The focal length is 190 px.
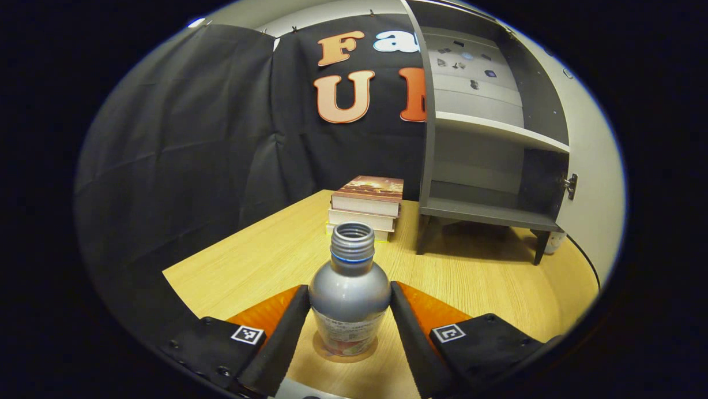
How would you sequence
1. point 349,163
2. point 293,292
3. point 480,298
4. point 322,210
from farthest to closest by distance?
point 349,163
point 322,210
point 480,298
point 293,292

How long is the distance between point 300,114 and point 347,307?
1059 millimetres

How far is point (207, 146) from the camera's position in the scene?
22.83 inches

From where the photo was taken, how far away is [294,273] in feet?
1.110

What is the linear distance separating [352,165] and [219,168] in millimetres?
635

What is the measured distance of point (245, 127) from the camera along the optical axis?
742mm

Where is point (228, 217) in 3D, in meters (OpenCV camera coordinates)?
(-0.596, 0.094, 0.722)

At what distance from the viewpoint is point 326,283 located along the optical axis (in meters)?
0.110

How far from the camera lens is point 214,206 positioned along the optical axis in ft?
2.142

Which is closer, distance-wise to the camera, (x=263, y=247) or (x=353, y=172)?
(x=263, y=247)

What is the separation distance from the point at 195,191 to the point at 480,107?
1.158 m

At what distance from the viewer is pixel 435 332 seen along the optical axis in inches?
2.43

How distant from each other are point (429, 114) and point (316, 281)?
363 millimetres

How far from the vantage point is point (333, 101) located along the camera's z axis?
2.569 ft

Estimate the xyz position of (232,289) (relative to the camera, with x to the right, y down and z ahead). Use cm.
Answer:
(-23.4, 19.6, 25.7)

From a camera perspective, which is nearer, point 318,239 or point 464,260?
point 464,260

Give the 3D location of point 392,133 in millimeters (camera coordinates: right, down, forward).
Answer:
(168, -324, 742)

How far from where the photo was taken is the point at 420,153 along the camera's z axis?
2.384ft

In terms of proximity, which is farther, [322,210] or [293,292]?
[322,210]

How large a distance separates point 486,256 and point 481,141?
389 mm

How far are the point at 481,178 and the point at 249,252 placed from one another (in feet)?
2.384

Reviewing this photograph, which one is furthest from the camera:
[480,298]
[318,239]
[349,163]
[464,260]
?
[349,163]

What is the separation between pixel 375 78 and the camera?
0.661 metres
